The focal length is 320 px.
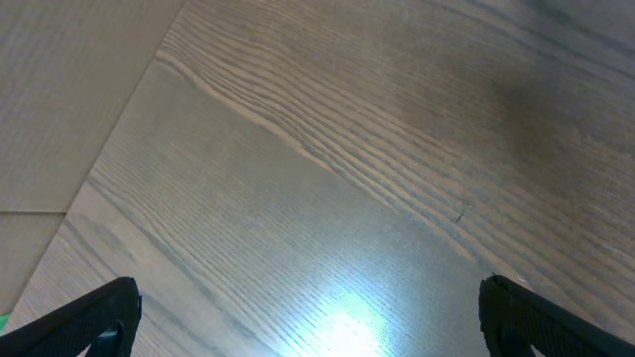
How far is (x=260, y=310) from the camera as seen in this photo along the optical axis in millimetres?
344

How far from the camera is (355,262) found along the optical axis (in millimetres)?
320

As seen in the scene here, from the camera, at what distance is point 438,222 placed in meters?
0.301

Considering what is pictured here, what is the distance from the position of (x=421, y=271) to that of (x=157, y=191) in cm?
32.2

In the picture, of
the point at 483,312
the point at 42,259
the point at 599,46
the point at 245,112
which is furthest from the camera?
the point at 42,259

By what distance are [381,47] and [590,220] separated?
0.246 meters

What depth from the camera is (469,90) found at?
0.304 metres

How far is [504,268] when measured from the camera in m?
0.281

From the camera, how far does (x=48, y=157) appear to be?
0.386m

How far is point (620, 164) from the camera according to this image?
26.4 cm

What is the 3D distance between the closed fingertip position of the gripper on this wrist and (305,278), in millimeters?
248

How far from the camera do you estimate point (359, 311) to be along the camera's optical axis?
0.314 meters

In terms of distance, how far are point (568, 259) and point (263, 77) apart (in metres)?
0.346

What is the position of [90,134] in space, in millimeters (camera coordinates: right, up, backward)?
(-297, 58, -414)

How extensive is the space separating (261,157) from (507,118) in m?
0.249

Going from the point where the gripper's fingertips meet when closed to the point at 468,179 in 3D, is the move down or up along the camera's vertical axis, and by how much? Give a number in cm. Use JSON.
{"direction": "up", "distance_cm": 3.3}

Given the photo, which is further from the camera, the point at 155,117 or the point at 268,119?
the point at 155,117

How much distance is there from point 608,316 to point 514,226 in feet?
0.312

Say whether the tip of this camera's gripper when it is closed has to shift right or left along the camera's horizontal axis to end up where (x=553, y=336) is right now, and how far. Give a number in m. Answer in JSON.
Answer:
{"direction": "right", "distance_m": 0.047}

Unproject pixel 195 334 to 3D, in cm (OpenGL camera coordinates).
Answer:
(-14.1, -17.7, -36.4)

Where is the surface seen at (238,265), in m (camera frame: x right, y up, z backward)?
(-0.090, -0.096, -0.357)

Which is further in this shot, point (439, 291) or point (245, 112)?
point (245, 112)

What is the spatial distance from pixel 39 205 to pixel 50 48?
0.668 feet

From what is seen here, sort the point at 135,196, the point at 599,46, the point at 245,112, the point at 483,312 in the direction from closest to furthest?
the point at 483,312 < the point at 599,46 < the point at 245,112 < the point at 135,196

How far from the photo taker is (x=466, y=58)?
30.8 centimetres

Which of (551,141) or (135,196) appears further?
(135,196)

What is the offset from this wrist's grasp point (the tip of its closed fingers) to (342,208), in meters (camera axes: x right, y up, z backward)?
(0.024, 0.004, -0.234)
